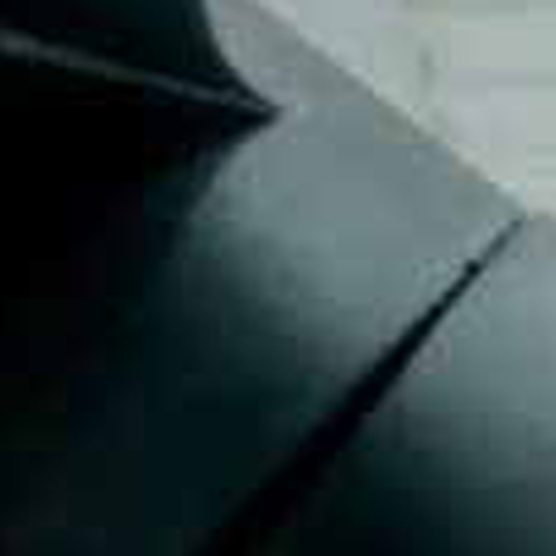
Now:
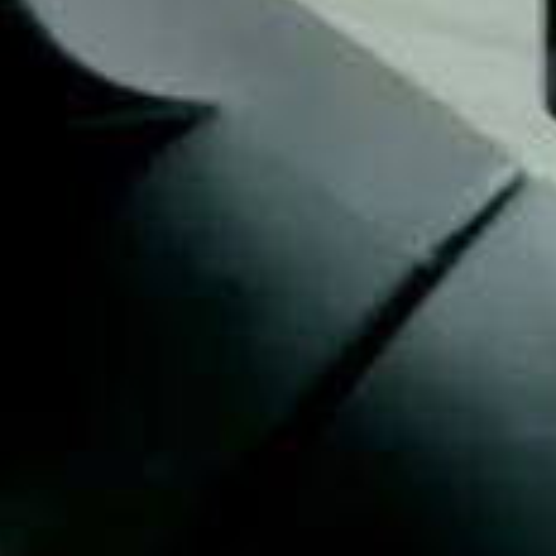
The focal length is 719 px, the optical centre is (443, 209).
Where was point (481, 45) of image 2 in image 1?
out of view
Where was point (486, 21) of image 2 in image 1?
out of view
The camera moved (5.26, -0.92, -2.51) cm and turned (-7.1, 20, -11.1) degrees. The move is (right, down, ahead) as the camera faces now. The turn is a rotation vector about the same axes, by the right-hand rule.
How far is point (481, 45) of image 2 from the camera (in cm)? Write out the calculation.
In image 1: out of view, so can't triangulate
Depth by eye ≈ 200.3 cm
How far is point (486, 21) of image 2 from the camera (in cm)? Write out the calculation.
In image 1: out of view, so can't triangulate
Depth by eye ≈ 195.7 cm
